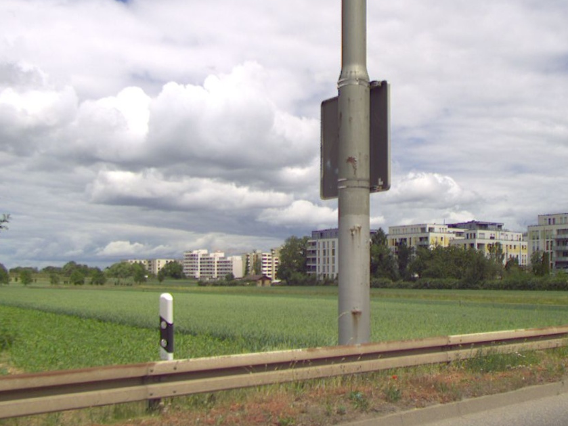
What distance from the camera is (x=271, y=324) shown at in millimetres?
29937

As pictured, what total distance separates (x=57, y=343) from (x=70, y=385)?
10197 millimetres

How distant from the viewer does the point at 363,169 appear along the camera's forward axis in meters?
7.72

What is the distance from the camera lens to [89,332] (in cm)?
2901

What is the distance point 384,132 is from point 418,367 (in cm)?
268

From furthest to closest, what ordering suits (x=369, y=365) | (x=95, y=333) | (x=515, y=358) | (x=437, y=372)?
1. (x=95, y=333)
2. (x=515, y=358)
3. (x=437, y=372)
4. (x=369, y=365)

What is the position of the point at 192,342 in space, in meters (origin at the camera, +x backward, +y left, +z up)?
(-25.13, 3.40, -4.68)

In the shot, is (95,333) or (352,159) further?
(95,333)

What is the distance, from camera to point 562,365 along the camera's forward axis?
8403 mm

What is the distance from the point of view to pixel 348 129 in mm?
7785

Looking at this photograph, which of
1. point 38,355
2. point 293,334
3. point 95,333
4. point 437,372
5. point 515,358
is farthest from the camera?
point 95,333

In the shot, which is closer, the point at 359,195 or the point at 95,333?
the point at 359,195

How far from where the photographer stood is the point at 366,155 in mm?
7764

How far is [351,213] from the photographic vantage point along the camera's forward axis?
7.69 metres

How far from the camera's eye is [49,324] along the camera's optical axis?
33.3 m

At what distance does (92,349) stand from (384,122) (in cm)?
1683

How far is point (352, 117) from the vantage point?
7796 millimetres

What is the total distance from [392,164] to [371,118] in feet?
2.21

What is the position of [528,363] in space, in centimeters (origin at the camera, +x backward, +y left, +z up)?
(-842, -314, -185)

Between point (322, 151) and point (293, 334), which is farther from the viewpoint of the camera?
point (293, 334)

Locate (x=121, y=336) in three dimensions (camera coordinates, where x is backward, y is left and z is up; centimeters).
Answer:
(-2758, 665, -494)

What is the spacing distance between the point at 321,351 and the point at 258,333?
19.0m

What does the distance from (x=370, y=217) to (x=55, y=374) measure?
11.6 meters
